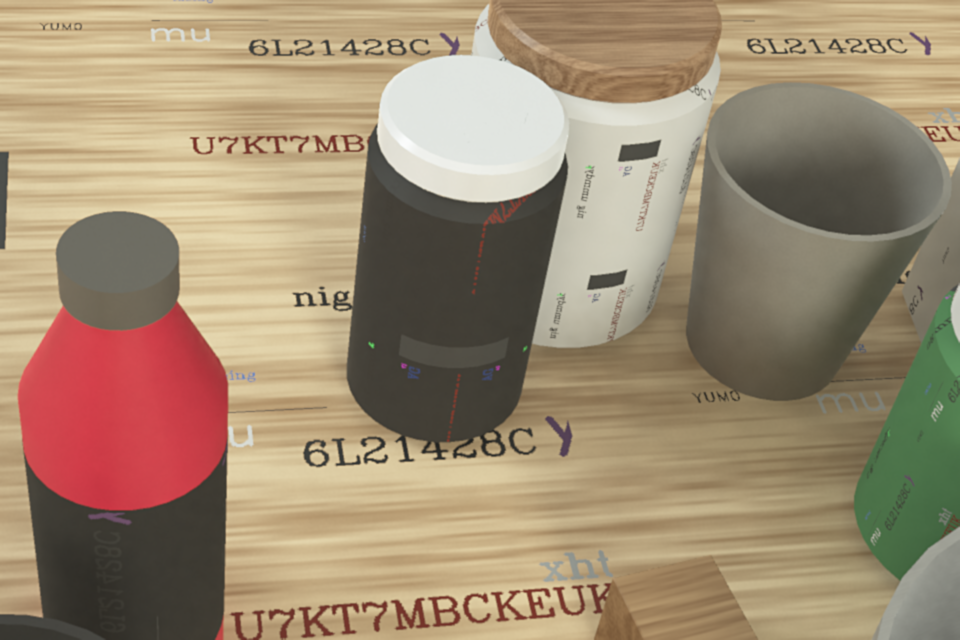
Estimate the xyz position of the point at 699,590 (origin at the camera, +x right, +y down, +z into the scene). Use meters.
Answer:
(0.070, 0.087, 0.508)

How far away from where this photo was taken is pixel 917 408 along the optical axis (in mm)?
527

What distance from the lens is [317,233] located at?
0.66 m

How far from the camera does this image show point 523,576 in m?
0.55

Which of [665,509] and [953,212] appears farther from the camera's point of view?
[953,212]

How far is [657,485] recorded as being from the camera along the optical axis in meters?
0.58

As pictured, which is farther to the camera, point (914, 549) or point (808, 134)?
point (808, 134)

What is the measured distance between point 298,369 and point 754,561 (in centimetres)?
18.3

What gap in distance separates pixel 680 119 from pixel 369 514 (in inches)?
6.92

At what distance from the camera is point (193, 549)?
0.45 meters

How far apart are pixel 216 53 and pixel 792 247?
31.1cm

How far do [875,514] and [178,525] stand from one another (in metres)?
0.26

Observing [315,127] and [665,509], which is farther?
[315,127]

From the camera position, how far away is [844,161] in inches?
24.44

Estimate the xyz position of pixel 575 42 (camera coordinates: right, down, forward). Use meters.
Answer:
(0.032, -0.094, 0.541)

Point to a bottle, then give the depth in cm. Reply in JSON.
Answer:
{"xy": [126, 442], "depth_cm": 40.8}

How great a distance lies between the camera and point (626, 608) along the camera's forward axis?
19.74 inches

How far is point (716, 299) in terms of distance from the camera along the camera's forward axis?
0.60m
